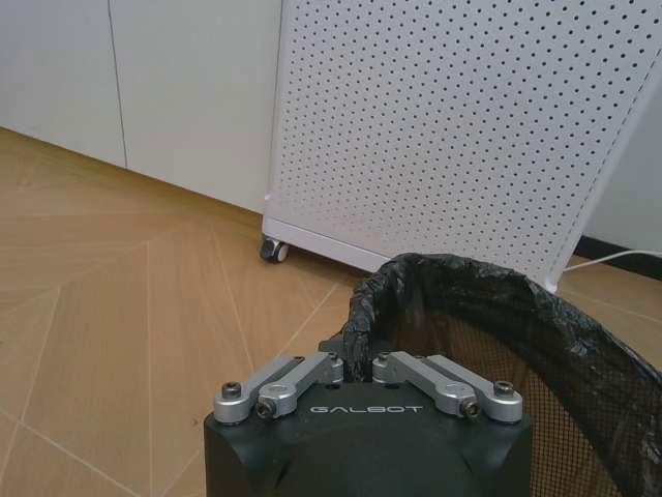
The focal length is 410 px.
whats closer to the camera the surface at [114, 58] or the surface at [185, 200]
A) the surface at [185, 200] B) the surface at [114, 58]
B
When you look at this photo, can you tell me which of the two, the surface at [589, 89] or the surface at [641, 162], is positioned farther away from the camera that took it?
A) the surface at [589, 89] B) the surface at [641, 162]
B
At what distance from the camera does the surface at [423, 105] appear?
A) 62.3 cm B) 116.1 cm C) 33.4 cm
A
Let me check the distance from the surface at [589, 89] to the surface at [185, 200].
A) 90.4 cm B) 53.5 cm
A
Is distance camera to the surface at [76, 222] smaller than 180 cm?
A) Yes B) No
A
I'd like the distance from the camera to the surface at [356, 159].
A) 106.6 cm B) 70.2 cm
B
